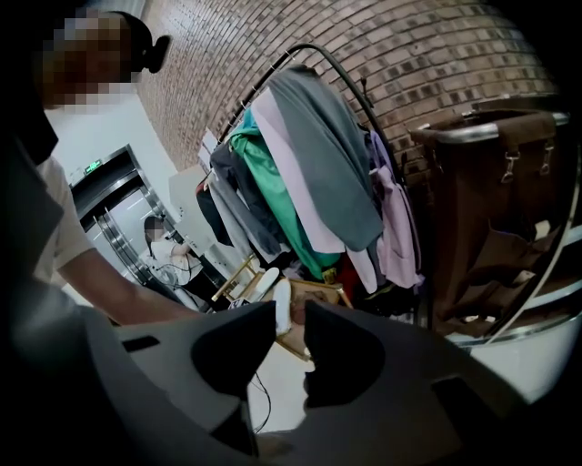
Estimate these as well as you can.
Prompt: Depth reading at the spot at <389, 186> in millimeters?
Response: 319 mm

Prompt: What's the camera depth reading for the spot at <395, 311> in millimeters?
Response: 621 mm

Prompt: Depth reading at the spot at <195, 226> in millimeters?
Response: 1327 mm

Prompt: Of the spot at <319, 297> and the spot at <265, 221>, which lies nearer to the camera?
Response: the spot at <319, 297>

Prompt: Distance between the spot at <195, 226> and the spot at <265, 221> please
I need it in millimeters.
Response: 1162 mm

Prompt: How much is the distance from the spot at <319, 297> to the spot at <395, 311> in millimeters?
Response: 572 mm

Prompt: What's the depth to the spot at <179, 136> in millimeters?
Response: 1264 mm

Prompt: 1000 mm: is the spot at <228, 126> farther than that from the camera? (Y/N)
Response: N

